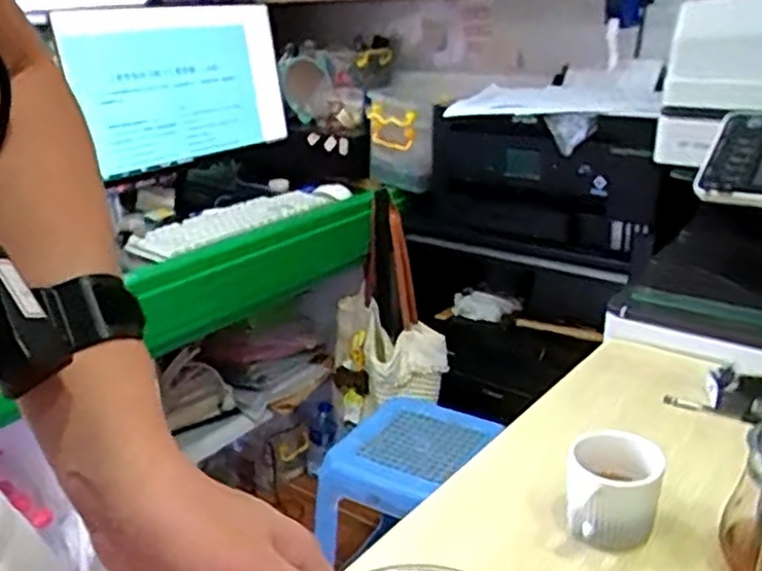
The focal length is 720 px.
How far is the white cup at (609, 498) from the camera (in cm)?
63.6
